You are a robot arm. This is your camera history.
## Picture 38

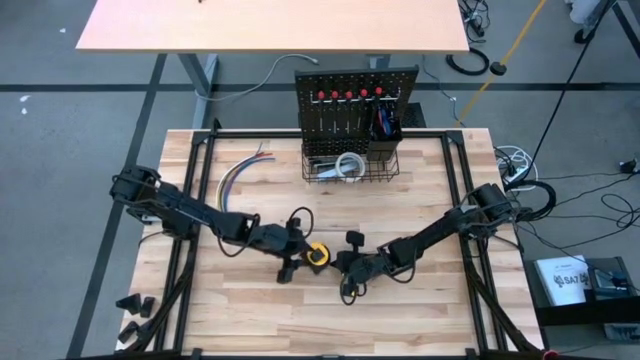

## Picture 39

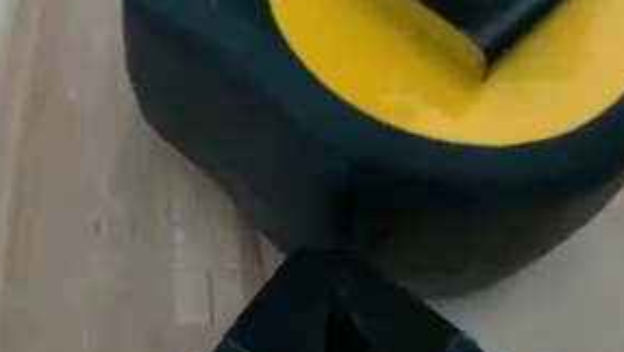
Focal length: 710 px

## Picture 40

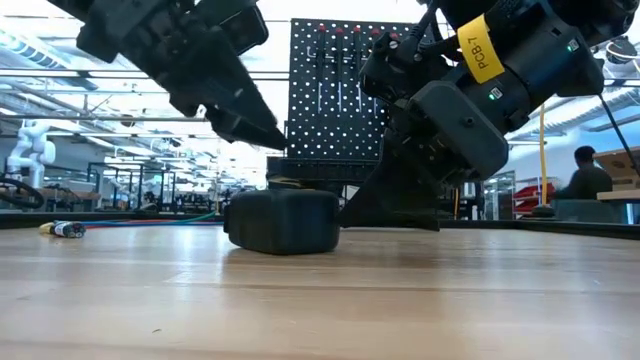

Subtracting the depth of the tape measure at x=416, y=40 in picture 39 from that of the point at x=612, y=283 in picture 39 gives 4 centimeters.
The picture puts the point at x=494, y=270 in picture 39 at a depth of 12 centimeters.
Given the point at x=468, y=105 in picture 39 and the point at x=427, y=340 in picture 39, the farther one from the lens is the point at x=468, y=105 in picture 39.
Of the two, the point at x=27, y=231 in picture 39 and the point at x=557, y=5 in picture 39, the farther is the point at x=27, y=231 in picture 39.
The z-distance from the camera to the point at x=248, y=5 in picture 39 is 10 centimeters.
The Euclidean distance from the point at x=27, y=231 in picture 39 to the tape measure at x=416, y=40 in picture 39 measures 8 centimeters.
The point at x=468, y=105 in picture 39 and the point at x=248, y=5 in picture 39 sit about 3 centimeters from each other.
